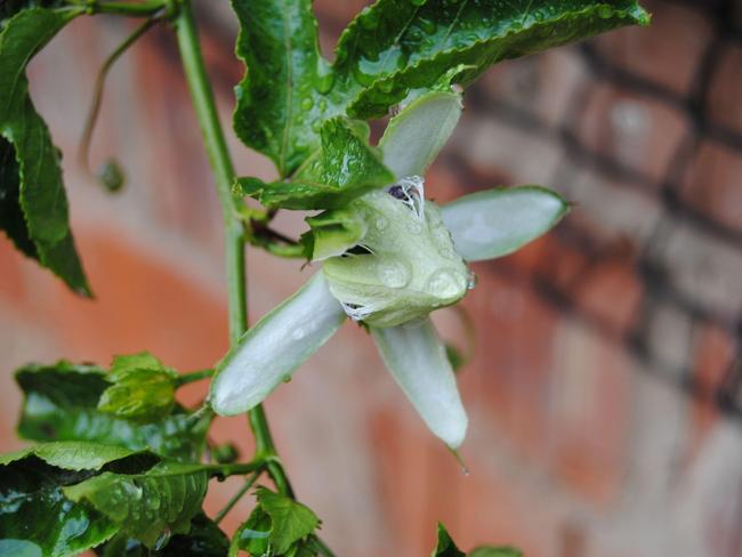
Q: Can you tell me whether the white petal @ x=275, y=347 or point x=740, y=185 is closer to the camera?
A: the white petal @ x=275, y=347
Q: From the viewpoint of this shot, is the passionfruit flower under 700 millimetres away? Answer yes or no.
A: yes
Q: distance camera the green leaf @ x=85, y=421
No need to be exact.
A: 355 millimetres
Q: Please tell me the depth of point x=268, y=89 as seen from the camera. No need to be exact.
A: 325 millimetres
Q: Figure out whether point x=51, y=216 or point x=677, y=79 is nearer the camera.
A: point x=51, y=216
Q: Can you estimate how far the passionfruit flower @ x=390, y=273 is from the white petal @ x=275, y=347? No need to be exact.
A: 27 millimetres
Q: Estimate the distance that separates point x=677, y=79 and the green leaf @ x=85, y=421. No need to be exact.
A: 230 millimetres
